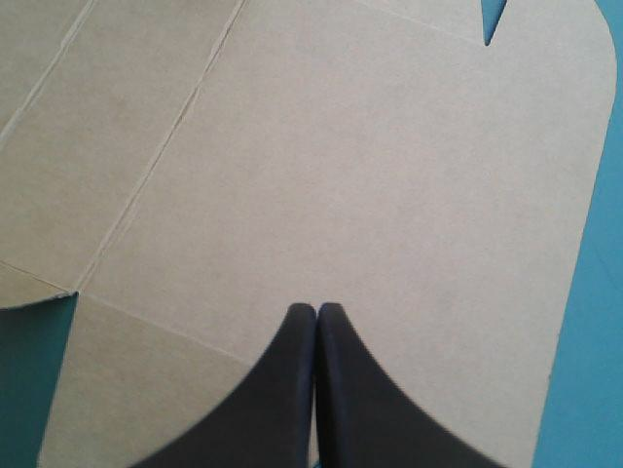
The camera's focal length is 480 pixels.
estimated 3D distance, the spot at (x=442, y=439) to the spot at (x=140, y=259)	26.3cm.
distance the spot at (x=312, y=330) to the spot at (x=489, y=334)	23.0cm.
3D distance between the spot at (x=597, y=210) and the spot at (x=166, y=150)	29.4cm.
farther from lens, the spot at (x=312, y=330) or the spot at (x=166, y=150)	The spot at (x=166, y=150).
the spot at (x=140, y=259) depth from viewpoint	29.9cm.
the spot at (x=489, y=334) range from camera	29.8cm.
